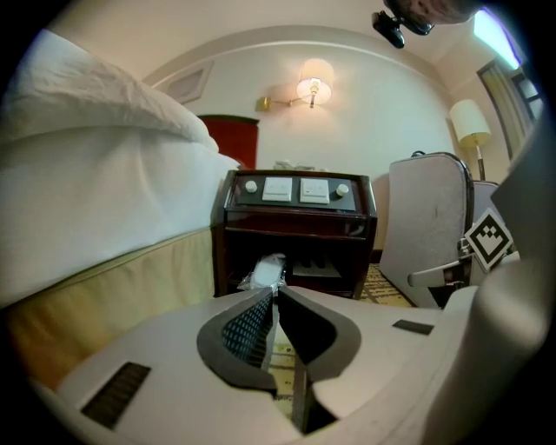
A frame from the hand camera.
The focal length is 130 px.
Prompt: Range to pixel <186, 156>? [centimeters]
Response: 28.7 centimeters.

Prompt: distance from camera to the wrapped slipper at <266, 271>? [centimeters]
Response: 42.3 centimeters.

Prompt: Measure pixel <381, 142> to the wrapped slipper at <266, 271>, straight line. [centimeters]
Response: 119.2 centimeters.

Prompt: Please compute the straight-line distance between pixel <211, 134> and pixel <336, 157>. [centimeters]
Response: 97.9 centimeters.

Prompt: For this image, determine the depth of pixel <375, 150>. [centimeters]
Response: 76.4 centimeters.

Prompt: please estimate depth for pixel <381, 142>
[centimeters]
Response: 74.7 centimeters.

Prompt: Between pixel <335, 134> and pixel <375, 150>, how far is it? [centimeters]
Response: 32.9 centimeters.

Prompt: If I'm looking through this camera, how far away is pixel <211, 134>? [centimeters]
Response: 89.7 centimeters.

